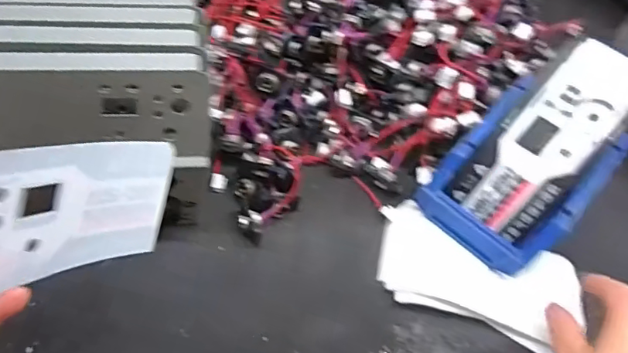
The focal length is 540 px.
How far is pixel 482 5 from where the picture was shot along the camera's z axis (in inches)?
21.74

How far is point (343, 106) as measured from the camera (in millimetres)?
541

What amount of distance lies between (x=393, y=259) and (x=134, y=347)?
224mm

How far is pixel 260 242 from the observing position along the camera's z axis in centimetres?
46.4

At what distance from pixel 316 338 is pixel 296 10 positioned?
31.3 centimetres

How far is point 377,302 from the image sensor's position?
45.1 centimetres

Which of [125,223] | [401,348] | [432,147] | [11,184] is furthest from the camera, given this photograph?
[432,147]

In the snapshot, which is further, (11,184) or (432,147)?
(432,147)

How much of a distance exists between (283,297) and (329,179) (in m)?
0.118

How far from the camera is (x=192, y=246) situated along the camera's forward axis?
0.444m

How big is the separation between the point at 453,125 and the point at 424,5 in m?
0.133

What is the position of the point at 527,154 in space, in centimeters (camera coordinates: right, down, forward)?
(16.9, -1.9, 49.3)

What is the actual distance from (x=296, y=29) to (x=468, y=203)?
9.05 inches

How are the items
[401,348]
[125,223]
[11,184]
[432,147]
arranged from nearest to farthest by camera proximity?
[11,184], [125,223], [401,348], [432,147]

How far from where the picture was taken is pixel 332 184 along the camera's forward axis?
0.516 m

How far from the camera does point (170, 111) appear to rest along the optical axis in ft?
1.163

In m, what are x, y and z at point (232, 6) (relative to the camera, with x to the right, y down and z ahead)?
(-0.091, -0.184, 0.573)

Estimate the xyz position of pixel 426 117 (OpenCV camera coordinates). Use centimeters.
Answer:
(9.5, -5.4, 51.7)

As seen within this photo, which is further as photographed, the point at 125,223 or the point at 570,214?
the point at 570,214

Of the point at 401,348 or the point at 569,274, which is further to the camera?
the point at 569,274

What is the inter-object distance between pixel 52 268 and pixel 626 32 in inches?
28.92

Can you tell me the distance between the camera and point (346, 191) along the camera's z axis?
515 mm

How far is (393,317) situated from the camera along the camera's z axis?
18.00 inches
